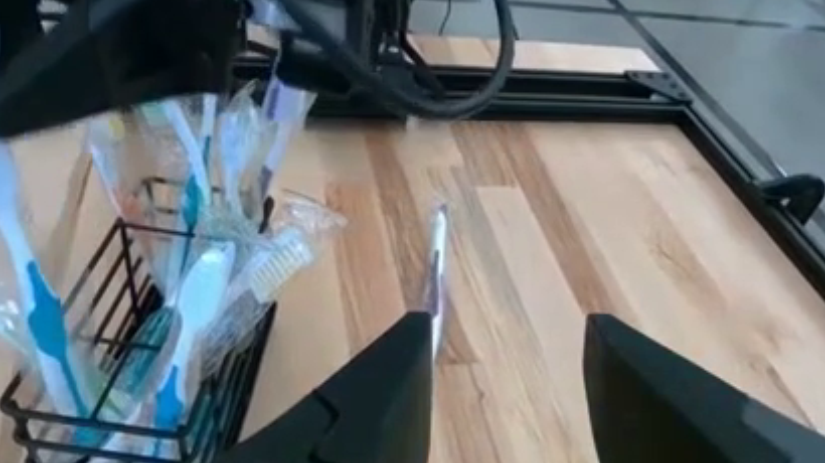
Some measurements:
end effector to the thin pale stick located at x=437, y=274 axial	13.6 inches
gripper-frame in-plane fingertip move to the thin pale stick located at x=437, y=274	0.7 inches to the left, 5.8 inches down
